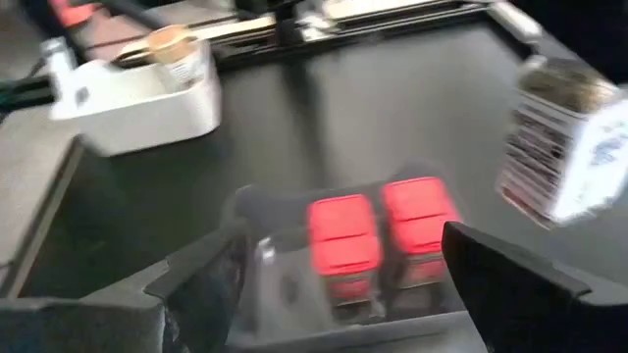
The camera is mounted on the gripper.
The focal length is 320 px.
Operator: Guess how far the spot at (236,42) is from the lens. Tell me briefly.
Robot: Estimated at 629 millimeters.
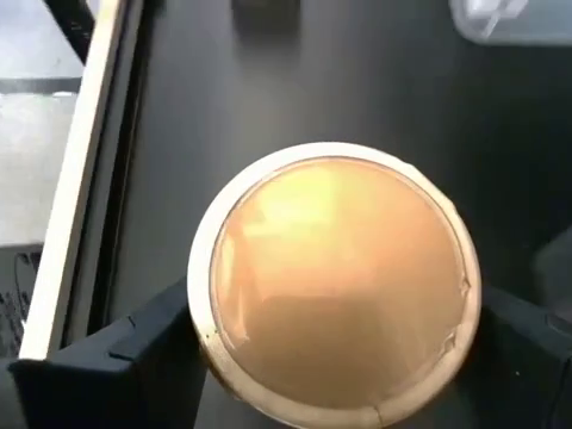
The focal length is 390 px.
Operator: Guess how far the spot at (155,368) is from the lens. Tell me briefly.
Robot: Estimated at 64 millimeters.
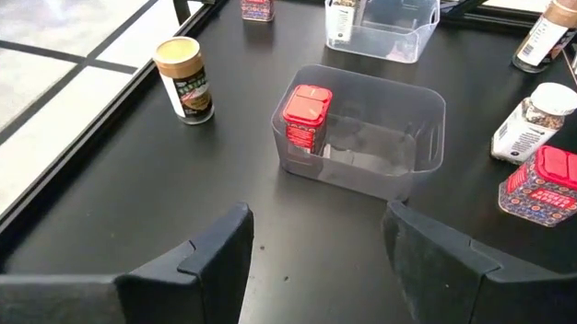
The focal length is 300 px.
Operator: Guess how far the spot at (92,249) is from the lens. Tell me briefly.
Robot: Estimated at 347 millimeters.
